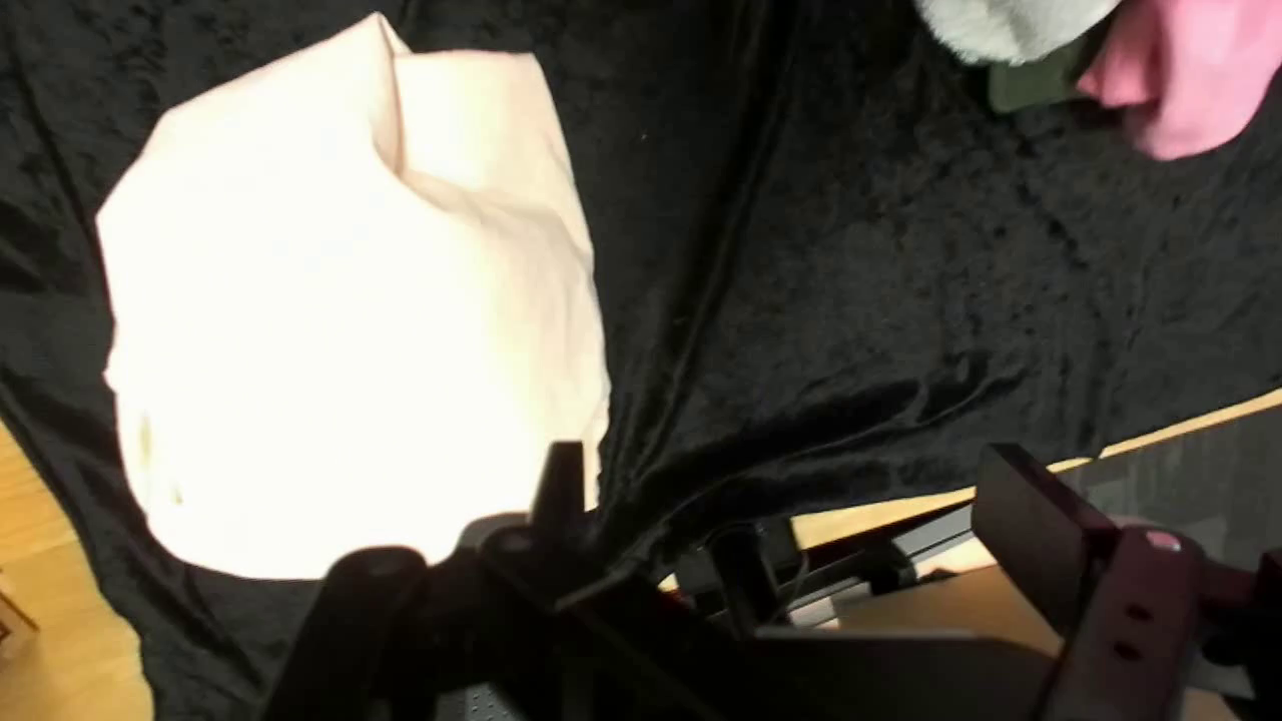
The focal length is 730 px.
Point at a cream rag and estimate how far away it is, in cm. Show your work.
Location: (341, 329)
Edges: (114, 331), (592, 259)
Size in pixels = √((592 − 114)² + (331 − 259)²) = 483 px
True size ≈ 20.8 cm
Distance from the camera = focal length × true size / size in pixels = 730 × 20.8 / 483 = 31.4 cm
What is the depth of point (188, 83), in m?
0.313
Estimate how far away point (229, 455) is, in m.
0.321
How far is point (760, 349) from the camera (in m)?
0.396
